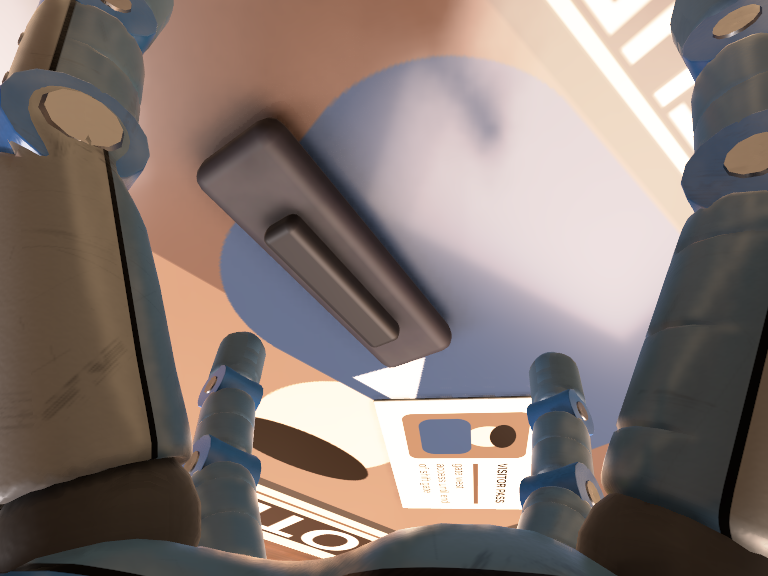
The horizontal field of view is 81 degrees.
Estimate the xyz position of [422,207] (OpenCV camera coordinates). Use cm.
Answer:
(2.1, -4.4, 24.7)

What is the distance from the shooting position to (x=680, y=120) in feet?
0.678

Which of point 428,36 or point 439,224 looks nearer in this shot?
point 428,36

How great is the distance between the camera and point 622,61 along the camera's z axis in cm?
19.2

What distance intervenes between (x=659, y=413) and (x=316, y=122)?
0.205m

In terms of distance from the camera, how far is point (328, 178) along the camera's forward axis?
233mm

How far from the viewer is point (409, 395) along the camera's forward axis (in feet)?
1.218

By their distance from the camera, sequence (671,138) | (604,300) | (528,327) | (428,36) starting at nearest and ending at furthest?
(428,36) → (671,138) → (604,300) → (528,327)

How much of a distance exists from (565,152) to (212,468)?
0.664 feet

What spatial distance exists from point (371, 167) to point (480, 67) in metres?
0.069

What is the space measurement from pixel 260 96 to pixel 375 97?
54 mm

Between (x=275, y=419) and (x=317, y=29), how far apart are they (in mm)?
325

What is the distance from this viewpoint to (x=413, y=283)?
10.88 inches

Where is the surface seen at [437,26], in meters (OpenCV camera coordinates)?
(0.022, -0.108, 0.187)

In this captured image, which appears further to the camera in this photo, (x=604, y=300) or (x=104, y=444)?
(x=604, y=300)

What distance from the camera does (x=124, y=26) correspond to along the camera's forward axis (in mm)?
77

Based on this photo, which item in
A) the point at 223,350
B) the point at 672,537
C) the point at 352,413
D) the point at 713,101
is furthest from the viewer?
the point at 352,413

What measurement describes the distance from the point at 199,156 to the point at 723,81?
0.225 meters

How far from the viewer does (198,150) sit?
0.233m

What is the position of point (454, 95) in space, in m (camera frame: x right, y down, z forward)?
(0.032, -0.087, 0.206)

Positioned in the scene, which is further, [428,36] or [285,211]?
[285,211]

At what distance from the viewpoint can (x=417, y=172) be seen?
233mm

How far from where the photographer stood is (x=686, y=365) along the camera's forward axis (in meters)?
0.048
